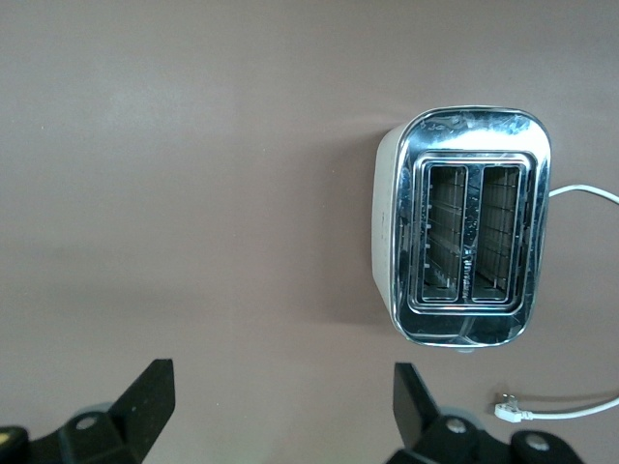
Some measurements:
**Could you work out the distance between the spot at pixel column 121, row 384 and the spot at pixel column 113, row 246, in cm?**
23.4 centimeters

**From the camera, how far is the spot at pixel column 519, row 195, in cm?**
36.9 centimeters

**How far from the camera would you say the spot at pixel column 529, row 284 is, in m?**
0.379 meters

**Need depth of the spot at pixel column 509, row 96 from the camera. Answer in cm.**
52.8 centimeters

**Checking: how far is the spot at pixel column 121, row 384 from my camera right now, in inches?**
24.2 inches

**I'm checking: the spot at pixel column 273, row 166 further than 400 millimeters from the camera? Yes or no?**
Yes

